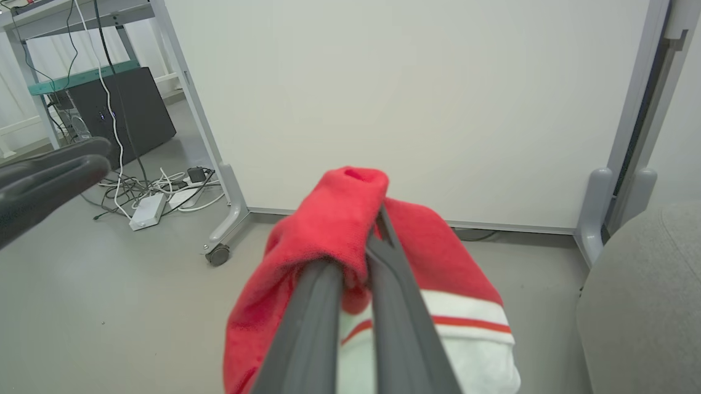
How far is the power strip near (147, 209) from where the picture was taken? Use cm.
119.8 cm
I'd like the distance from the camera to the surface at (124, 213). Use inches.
49.0 in
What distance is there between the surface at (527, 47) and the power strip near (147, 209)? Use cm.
135.0 cm
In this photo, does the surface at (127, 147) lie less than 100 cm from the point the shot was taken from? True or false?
false
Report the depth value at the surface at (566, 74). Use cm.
51.9 cm
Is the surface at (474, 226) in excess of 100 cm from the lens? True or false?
false
